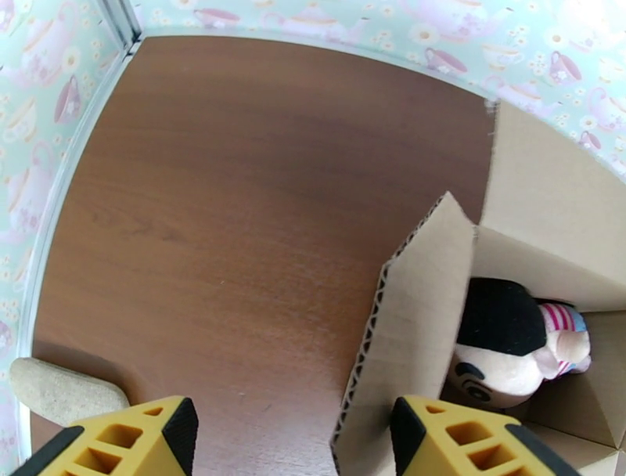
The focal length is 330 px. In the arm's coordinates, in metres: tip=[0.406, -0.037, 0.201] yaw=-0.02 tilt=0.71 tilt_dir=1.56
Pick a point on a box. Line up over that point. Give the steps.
Box: pixel (547, 196)
Spot straight below the gripper: (299, 353)
Gap right in the picture ≈ 0.138 m
Gap up in the picture ≈ 0.088 m
Picture right, in the arm's axes = (cos(yaw), sin(yaw)) = (cos(-0.02), sin(-0.02)) = (1.000, -0.020)
Picture up, in the arm's axes = (-sin(yaw), cos(yaw)) = (0.020, 1.000)
Move = gap right × picture right + gap up × picture up = 0.138 × (1.000, -0.020) + 0.088 × (0.020, 1.000) = (0.140, 0.085) m
Target = tip + move = (0.406, -0.037) + (0.140, 0.085) = (0.546, 0.048) m
Distance to move = √(0.140² + 0.085²) = 0.164 m
Lined up before moving (within 0.02 m)? 0.164 ≥ 0.02, so no
